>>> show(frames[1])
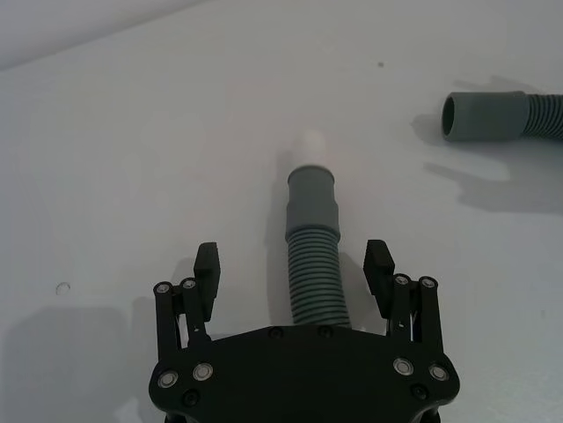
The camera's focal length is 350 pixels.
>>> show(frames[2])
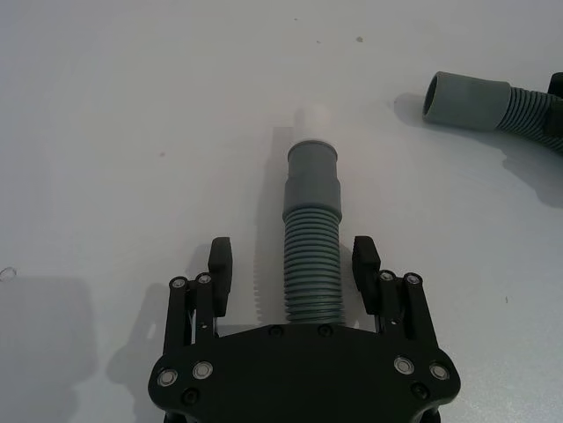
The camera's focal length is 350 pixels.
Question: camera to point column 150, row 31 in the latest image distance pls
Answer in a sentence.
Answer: Point column 150, row 31 in the latest image has a depth from the camera of 259 mm.

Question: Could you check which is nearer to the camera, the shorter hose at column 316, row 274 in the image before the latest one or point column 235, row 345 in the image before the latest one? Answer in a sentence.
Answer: Between the shorter hose at column 316, row 274 in the image before the latest one and point column 235, row 345 in the image before the latest one, the one closer to the camera is point column 235, row 345 in the image before the latest one.

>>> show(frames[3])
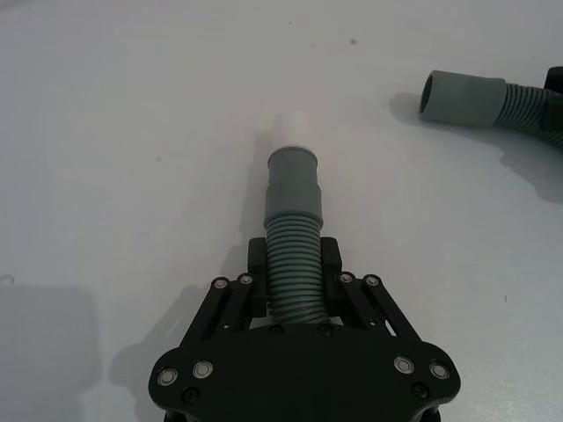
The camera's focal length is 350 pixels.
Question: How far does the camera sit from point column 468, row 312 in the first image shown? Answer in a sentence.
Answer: Point column 468, row 312 in the first image shown has a depth from the camera of 150 mm.

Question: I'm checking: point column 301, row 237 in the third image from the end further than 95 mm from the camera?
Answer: yep

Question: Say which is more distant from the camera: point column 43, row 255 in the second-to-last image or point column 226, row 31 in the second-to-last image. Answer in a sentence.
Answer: Of point column 43, row 255 in the second-to-last image and point column 226, row 31 in the second-to-last image, the one farther from the camera is point column 226, row 31 in the second-to-last image.

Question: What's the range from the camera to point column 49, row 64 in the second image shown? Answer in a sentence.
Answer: The image puts point column 49, row 64 in the second image shown at a depth of 236 mm.

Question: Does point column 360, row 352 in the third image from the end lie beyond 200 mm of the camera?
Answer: nope

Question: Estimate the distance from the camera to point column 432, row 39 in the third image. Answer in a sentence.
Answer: The image puts point column 432, row 39 in the third image at a depth of 251 mm.

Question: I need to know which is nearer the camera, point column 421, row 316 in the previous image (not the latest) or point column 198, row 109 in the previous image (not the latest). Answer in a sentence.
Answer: Between point column 421, row 316 in the previous image (not the latest) and point column 198, row 109 in the previous image (not the latest), the one that comes first in depth is point column 421, row 316 in the previous image (not the latest).

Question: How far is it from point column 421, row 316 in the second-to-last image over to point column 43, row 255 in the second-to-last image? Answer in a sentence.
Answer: As the crow flies, point column 421, row 316 in the second-to-last image to point column 43, row 255 in the second-to-last image is 184 mm.

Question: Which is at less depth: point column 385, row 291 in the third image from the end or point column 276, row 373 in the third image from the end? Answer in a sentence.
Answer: Weighing point column 385, row 291 in the third image from the end against point column 276, row 373 in the third image from the end for camera distance, the nearer is point column 276, row 373 in the third image from the end.

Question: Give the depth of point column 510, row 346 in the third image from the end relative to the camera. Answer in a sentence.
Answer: Seen from the camera, point column 510, row 346 in the third image from the end lies at a depth of 143 mm.

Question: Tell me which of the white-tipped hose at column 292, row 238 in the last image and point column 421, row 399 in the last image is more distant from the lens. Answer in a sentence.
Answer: Of the white-tipped hose at column 292, row 238 in the last image and point column 421, row 399 in the last image, the more distant from the viewpoint is the white-tipped hose at column 292, row 238 in the last image.

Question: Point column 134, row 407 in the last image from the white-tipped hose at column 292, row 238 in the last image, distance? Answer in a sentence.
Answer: A string stretched from point column 134, row 407 in the last image to the white-tipped hose at column 292, row 238 in the last image would measure 95 mm.

